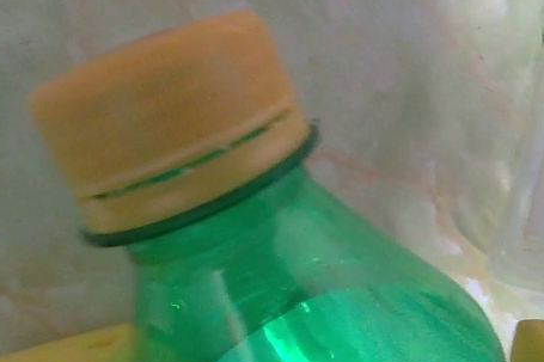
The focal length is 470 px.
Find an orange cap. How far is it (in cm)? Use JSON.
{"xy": [158, 127], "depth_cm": 7.8}
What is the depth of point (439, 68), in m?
0.122
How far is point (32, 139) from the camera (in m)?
0.078
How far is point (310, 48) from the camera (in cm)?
10.2
